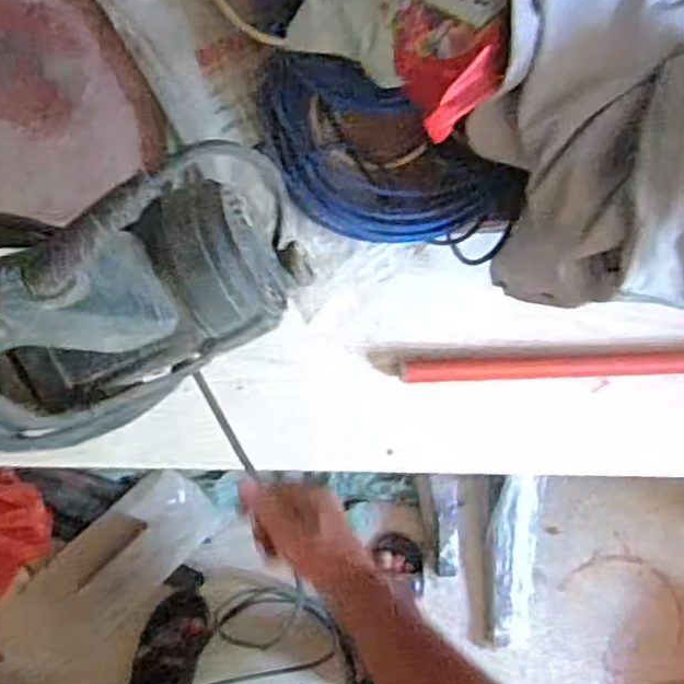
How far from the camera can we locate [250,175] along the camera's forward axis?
0.744 metres

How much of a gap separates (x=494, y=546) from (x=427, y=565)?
0.122 meters

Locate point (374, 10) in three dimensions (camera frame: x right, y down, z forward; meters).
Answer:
(0.029, -0.288, 0.636)

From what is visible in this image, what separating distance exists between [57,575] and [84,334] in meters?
1.000

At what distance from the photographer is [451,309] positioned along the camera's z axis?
35.29 inches

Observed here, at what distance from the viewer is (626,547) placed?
1316mm

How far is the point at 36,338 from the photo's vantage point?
312mm

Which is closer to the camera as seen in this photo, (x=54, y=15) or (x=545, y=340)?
(x=54, y=15)

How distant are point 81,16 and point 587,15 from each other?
499 millimetres

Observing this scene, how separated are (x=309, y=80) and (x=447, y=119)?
22.0 cm

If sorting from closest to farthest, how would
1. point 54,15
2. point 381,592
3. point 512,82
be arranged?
point 381,592 < point 512,82 < point 54,15

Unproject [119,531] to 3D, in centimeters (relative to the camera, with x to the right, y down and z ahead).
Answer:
(-36.4, 31.2, 117.3)

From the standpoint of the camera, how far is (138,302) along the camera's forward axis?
35.6 cm

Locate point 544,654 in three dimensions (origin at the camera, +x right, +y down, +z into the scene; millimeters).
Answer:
(377, 583, 1297)

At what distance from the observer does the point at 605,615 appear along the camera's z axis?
131.8cm

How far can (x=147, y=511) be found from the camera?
3.864 ft

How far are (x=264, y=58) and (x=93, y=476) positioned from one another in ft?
2.376

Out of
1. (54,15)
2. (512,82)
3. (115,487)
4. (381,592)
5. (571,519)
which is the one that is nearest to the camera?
(381,592)

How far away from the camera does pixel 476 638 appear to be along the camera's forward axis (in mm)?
1258

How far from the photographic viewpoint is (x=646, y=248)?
53.7 centimetres

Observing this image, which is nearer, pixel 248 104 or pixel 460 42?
pixel 460 42

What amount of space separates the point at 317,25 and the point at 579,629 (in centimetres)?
114.5

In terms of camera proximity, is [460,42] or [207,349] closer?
[207,349]
